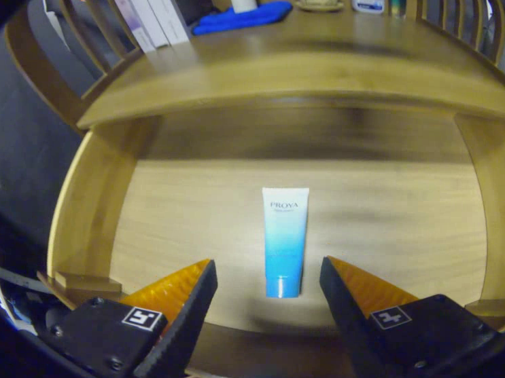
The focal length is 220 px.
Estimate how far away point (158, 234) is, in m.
0.22
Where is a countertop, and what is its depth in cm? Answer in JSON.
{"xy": [306, 74], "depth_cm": 14.7}
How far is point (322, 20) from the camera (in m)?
0.22
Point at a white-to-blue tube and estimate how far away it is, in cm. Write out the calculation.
Location: (285, 240)
Edge pixels: (264, 242), (305, 242)
Apparent size = 305 - 264 = 41 px
Physical size ≈ 3.7 cm
Depth = focal length * physical size / apparent size = 220 * 3.7 / 41 = 19.9 cm
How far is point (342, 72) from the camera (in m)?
0.14
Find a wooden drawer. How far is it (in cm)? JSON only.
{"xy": [90, 201], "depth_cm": 19.4}
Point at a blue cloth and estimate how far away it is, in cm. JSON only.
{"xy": [242, 17], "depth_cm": 23.7}
